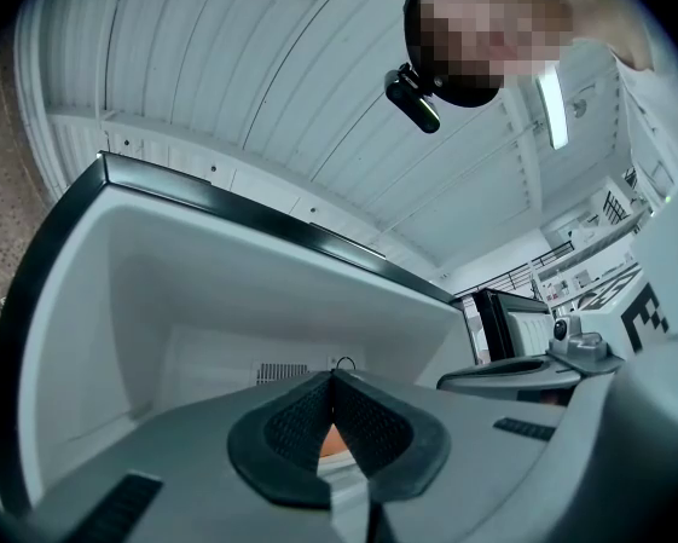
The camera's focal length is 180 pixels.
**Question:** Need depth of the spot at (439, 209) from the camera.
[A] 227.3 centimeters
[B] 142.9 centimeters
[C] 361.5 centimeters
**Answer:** A

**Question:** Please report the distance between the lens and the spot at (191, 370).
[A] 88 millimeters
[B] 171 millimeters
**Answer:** B

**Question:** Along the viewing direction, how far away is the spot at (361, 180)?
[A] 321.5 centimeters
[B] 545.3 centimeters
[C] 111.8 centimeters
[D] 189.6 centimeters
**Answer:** D

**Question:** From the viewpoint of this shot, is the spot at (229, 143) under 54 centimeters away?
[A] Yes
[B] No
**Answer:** B

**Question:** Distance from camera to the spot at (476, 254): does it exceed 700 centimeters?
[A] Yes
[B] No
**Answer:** B

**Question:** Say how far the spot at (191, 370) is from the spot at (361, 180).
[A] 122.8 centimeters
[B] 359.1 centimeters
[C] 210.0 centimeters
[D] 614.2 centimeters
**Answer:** C

